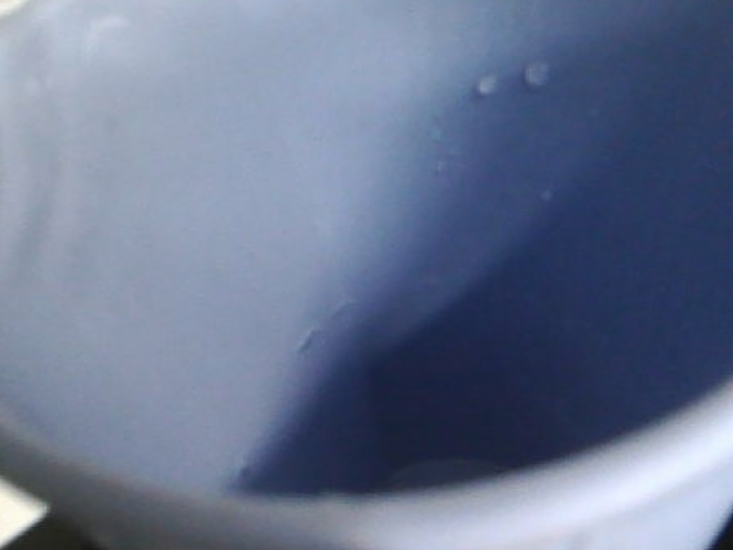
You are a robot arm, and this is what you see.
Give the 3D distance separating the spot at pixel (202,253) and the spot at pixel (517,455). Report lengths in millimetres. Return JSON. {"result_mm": 73}
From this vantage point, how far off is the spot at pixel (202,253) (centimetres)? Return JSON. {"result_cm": 11.2}
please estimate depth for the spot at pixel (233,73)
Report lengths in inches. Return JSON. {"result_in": 4.2}
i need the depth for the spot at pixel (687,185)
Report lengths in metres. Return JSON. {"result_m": 0.098}
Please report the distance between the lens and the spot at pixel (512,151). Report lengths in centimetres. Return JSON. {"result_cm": 11.7}
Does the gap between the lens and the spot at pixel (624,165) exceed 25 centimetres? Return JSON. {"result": false}
